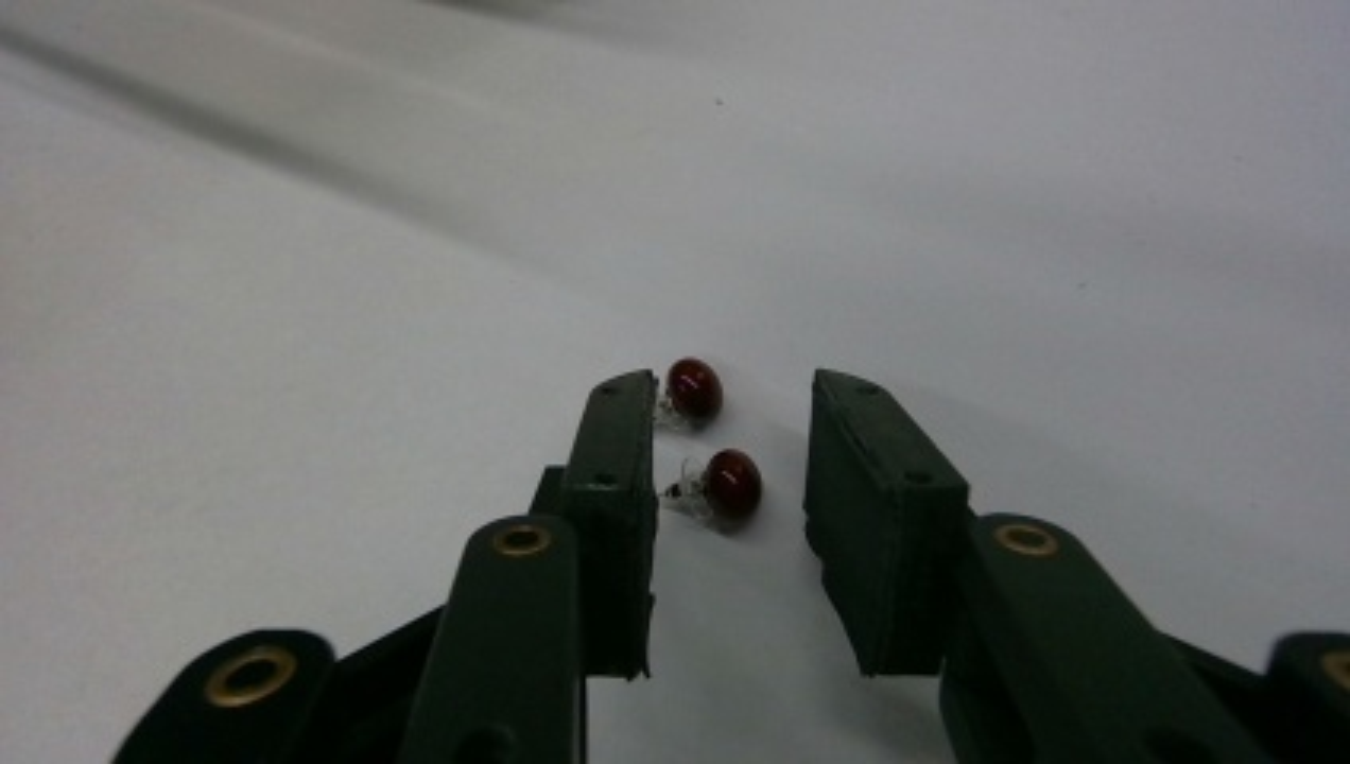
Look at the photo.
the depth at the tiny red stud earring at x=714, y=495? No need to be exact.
roughly 11 cm
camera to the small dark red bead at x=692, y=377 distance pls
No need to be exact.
roughly 12 cm
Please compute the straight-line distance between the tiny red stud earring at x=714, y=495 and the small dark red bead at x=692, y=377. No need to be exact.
roughly 2 cm
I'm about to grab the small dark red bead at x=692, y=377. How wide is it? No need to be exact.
roughly 1 cm
